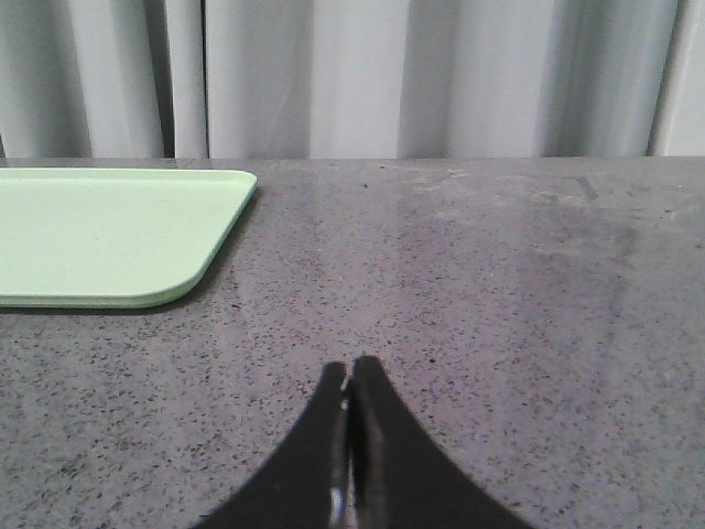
Question: How long would a straight line from pixel (610, 400) to pixel (588, 180) be (centimeters)? Format: JSON
Answer: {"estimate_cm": 36.7}

Question: How far away does pixel (31, 108) sit from the point where this was shot (centimeters)? Format: JSON
Answer: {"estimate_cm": 64.8}

Question: Distance of pixel (383, 149) from the lens (centimeters)? Format: JSON
Answer: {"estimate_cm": 65.7}

Question: Give me the range from the camera to pixel (206, 144). [centimeters] Format: JSON
Answer: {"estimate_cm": 66.1}

Question: Looking at this photo, would you say pixel (588, 180) is nearer to the camera than pixel (438, 500)? Format: JSON
Answer: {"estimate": false}

Question: Looking at this photo, is pixel (240, 278) or pixel (610, 400) farther from where the picture was taken? Format: JSON
Answer: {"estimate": "pixel (240, 278)"}

Question: Please compute the straight-line distance between pixel (240, 278) and pixel (383, 149). [centimeters] Format: JSON
Answer: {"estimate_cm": 34.7}

